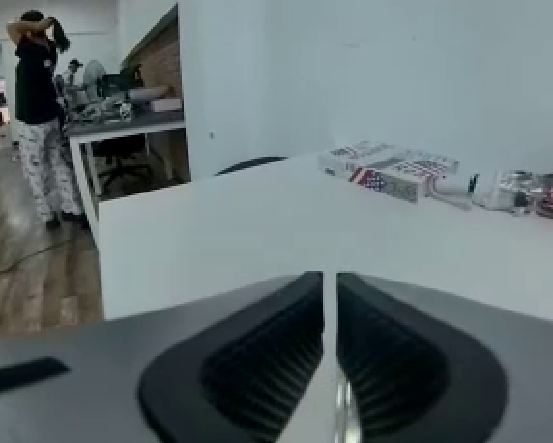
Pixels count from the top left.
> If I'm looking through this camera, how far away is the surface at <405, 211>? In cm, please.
43.4
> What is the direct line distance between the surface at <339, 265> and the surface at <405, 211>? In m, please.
0.168
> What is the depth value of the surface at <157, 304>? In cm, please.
31.5
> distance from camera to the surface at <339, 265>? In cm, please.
34.4
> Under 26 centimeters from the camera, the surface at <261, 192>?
Nope.
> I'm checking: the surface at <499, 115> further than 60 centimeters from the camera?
Nope.
